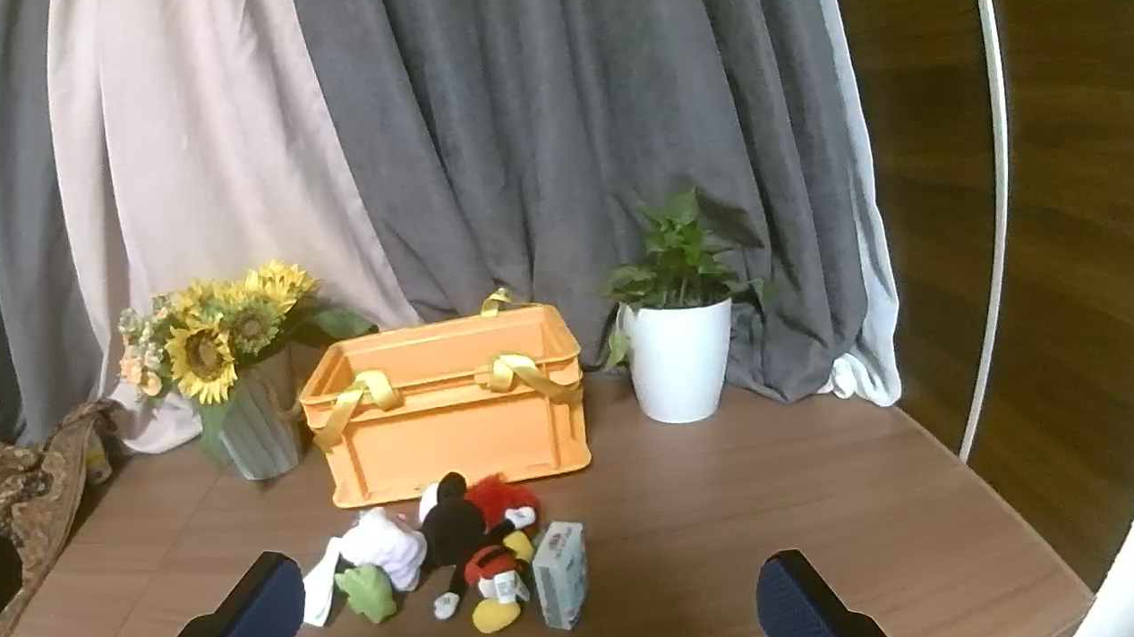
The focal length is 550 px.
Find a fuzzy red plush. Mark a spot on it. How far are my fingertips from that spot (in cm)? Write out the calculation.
Where the fingertips would meet: pixel (534, 542), depth ≈ 12.9 cm
Fuzzy red plush: pixel (488, 494), depth ≈ 49.3 cm
Ahead = object depth − fingertip depth = 49.3 − 12.9 = 36.4 cm
Right of the fingertips ≈ -3.9 cm
Down from the fingertips ≈ 5.7 cm
Straight-line distance = √(ahead² + right² + down²) = √(36.4² + (-3.9)² + 5.7²) = 37.0 cm
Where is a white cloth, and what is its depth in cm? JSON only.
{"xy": [200, 158], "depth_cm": 61.5}
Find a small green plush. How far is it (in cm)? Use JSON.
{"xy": [364, 582], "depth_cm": 41.7}
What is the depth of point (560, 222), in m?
0.673
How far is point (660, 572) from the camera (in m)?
0.446
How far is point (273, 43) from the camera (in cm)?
59.5
